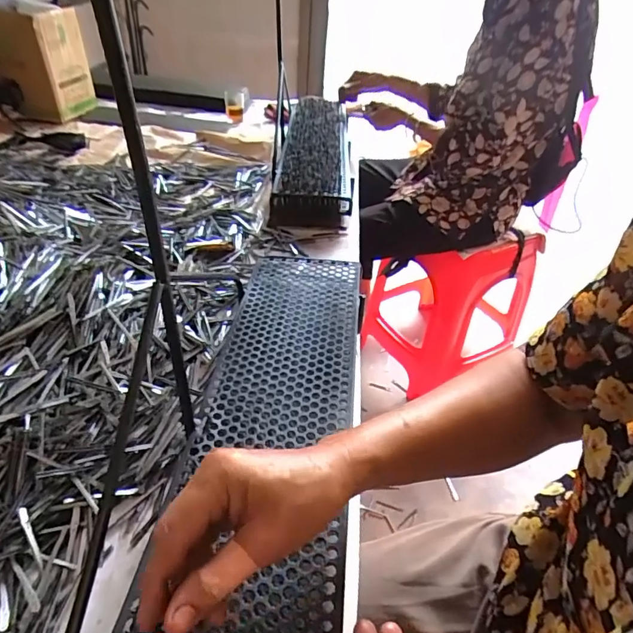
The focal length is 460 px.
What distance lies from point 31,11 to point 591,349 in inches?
58.94

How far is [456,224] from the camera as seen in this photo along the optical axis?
1.069 m

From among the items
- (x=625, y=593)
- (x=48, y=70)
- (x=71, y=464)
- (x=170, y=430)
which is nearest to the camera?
(x=625, y=593)

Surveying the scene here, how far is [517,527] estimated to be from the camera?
40.7 cm

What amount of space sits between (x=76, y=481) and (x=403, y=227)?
0.894m

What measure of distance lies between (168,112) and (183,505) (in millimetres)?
1454

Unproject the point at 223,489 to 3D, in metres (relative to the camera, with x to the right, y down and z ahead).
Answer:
(-0.049, 0.091, 0.245)

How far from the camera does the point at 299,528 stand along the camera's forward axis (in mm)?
256

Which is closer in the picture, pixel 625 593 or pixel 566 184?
pixel 625 593

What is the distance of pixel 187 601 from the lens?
0.748 ft

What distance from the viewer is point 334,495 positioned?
0.879 ft

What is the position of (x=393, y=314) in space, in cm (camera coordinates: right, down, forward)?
(29.1, -0.8, 175.1)

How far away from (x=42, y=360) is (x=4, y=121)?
0.999m

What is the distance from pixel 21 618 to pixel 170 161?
0.953m

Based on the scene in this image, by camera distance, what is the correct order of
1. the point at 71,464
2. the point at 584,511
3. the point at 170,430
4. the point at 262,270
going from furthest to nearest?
1. the point at 262,270
2. the point at 170,430
3. the point at 71,464
4. the point at 584,511

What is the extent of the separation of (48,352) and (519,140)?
93.8cm

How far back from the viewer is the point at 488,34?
3.053ft

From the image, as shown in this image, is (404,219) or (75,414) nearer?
(75,414)

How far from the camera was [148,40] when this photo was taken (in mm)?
2070

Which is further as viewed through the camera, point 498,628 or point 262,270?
point 262,270

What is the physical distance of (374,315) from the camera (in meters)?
1.388

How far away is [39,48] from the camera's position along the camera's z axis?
111.6 centimetres

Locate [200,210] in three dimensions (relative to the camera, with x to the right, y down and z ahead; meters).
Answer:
(-0.220, -0.200, 0.874)
